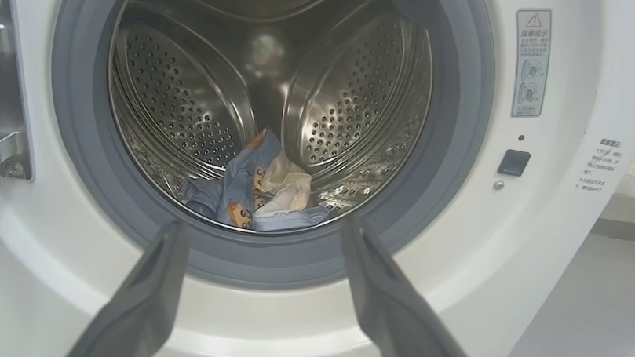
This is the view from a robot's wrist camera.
The spot at (545, 216) is how far from the camera? roughly 35.1 cm
Can you tell if the spot at (60, 301) is closer to the camera than the spot at (166, 145)? yes
Distance from camera to the spot at (368, 13): does it exceed 100 cm? no
Is the camera closer to the spot at (22, 212) than to the spot at (381, 143)? yes
How far apart, point to point, are the spot at (22, 212) and the spot at (381, 143)? roughly 51.0 cm
Give me the direct distance from the spot at (545, 216) to the spot at (368, 13). roughly 38.7 cm
Roughly how far is the spot at (166, 145) from the spot at (512, 112) in the actual scene? roughly 51.6 cm
What is the distance between the camera and the spot at (512, 112)? roughly 32.1 cm
